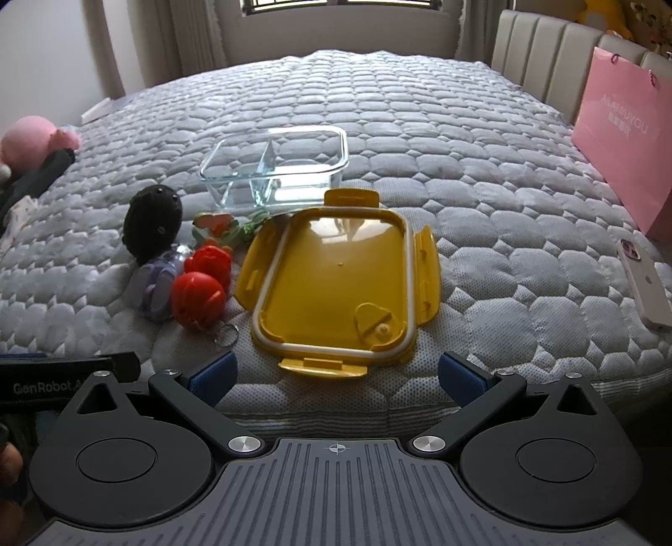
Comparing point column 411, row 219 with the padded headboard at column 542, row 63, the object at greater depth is the padded headboard at column 542, row 63.
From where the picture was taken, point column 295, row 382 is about 23.6 cm away.
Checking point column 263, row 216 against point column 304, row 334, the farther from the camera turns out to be point column 263, row 216.
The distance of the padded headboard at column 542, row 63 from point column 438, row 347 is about 114.0 cm.
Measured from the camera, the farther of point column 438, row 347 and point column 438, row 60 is point column 438, row 60.
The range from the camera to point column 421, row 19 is 149.3 cm.
